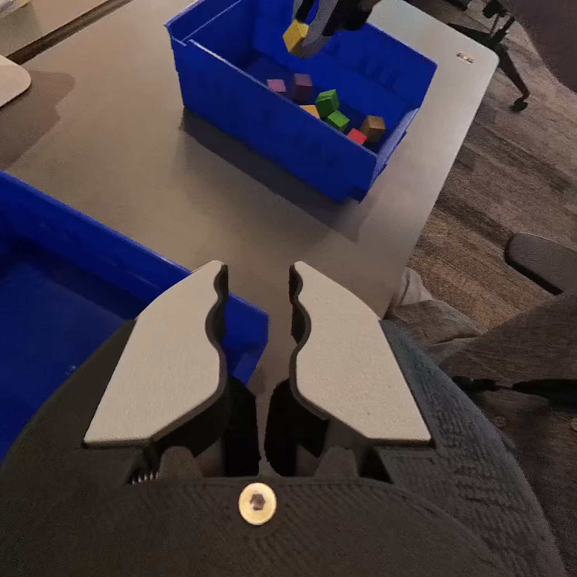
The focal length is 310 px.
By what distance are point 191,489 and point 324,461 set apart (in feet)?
0.080

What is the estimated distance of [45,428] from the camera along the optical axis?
0.060 meters

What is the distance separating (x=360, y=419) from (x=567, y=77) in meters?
0.461

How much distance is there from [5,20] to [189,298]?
2.007 feet

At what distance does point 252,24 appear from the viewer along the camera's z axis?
478 mm

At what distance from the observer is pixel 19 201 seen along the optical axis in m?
0.243

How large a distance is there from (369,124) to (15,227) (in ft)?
1.531

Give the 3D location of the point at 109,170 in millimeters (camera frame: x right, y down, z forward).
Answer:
(-223, -144, 364)

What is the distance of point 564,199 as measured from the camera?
1.774 metres

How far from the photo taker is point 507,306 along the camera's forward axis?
1.407 m

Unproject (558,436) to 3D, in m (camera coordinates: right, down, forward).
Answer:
(0.219, 0.122, 0.279)

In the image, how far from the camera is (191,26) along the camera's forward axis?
37.1 cm

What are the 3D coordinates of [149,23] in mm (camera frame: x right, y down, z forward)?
(-224, -419, 475)

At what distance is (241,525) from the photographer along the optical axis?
0.153 ft

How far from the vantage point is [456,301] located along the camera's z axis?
1.351m

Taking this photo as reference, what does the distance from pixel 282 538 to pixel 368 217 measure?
43.2 centimetres

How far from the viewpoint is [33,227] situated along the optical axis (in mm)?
277

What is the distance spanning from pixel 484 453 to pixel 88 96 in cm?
53.7
